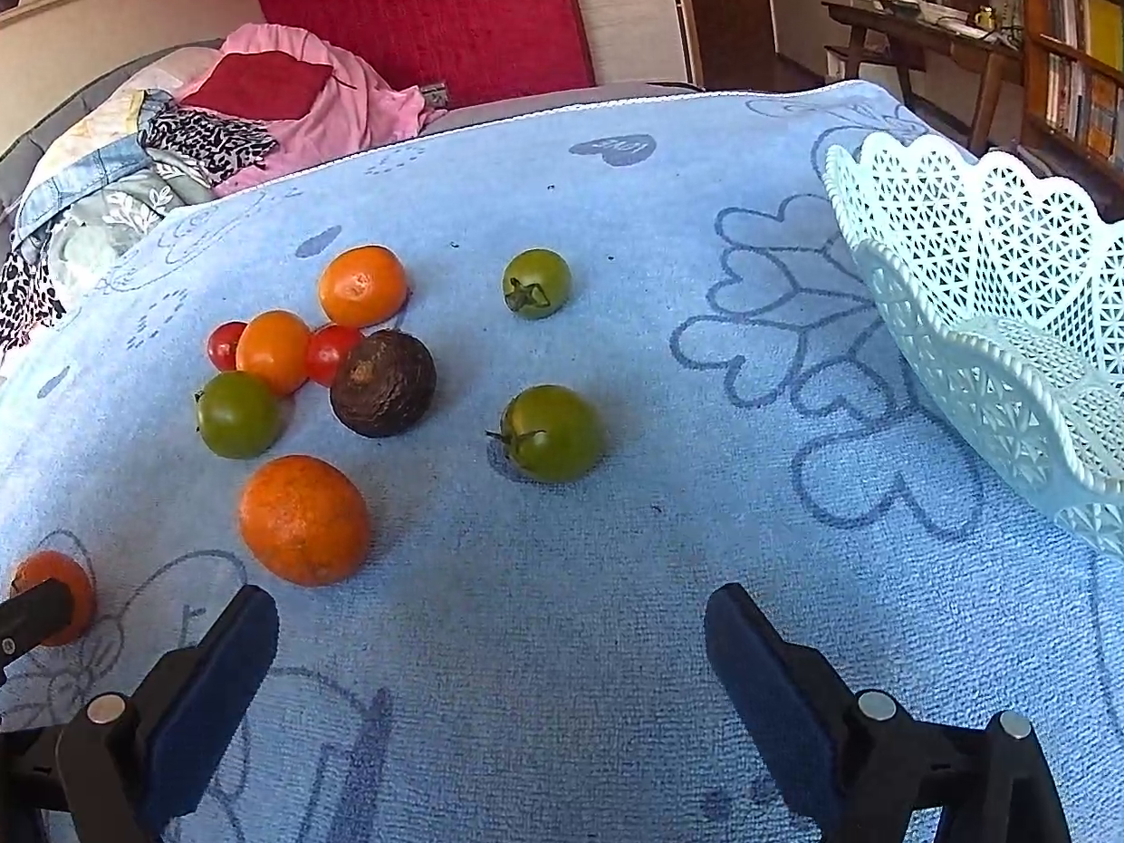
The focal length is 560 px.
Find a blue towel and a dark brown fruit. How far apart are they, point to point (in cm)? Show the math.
Blue towel: pixel (584, 751), depth ≈ 11.2 cm
Dark brown fruit: pixel (385, 382), depth ≈ 18.7 cm
Gap across the image ≈ 10.7 cm
Depth gap = 18.7 - 11.2 = 7.5 cm
Straight-line distance = √(gap across the image² + depth gap²) = √(10.7² + 7.5²) = 13.1 cm
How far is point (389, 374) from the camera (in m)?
0.187
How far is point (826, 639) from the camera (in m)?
0.110
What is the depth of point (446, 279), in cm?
27.0
